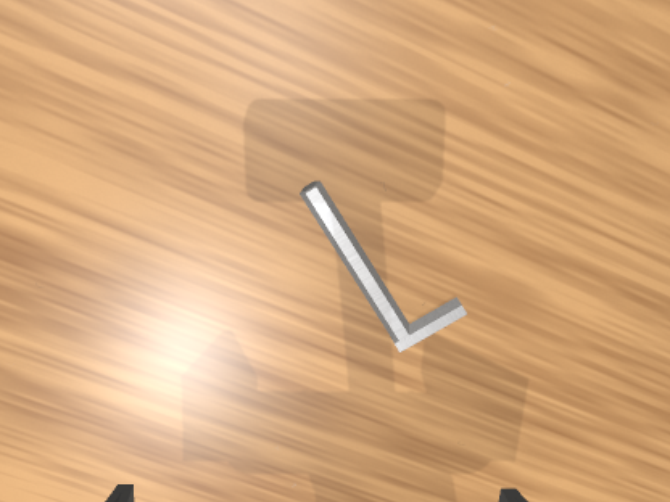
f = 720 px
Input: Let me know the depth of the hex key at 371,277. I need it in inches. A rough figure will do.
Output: 9in.
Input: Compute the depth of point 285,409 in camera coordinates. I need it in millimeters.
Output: 260mm.
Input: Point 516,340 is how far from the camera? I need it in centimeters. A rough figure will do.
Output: 26cm.
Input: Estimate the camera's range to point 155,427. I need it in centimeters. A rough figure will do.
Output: 26cm.
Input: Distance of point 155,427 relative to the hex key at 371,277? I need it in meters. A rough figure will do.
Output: 0.10m.
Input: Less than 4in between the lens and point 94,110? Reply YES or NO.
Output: NO.
